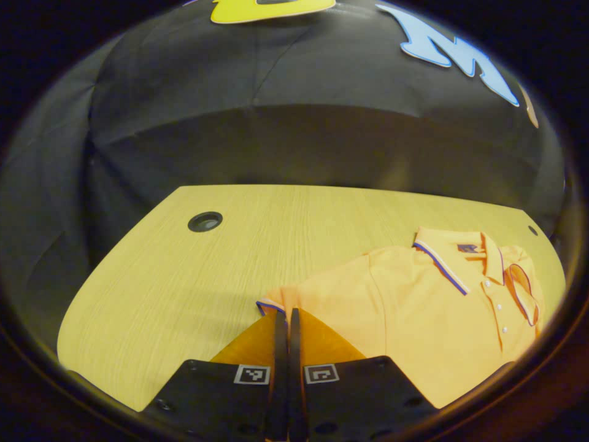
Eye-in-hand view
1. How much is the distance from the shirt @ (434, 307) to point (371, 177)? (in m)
Roughly 0.287 meters in a straight line.
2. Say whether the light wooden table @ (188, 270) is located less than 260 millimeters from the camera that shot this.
yes
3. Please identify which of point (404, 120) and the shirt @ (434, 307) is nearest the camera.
Should be the shirt @ (434, 307).
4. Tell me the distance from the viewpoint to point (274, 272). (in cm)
The camera is 18.9 centimeters from point (274, 272).
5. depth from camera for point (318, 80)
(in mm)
About 253 millimeters from the camera.
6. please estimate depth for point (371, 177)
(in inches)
13.9 inches, roughly.
